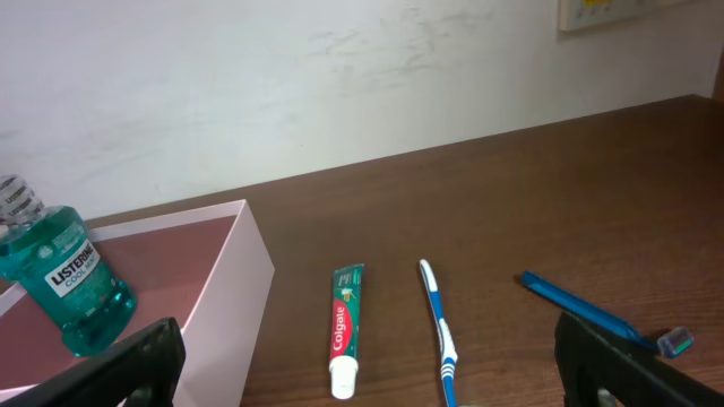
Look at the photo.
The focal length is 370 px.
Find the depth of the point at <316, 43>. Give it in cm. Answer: 53.8 cm
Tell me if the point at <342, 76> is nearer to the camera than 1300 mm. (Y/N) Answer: Y
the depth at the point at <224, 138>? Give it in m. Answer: 0.604 m
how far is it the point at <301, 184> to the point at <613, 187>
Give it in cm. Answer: 42.7 cm
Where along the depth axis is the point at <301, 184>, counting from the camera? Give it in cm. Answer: 60.0 cm
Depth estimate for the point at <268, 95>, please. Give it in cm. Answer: 57.2 cm
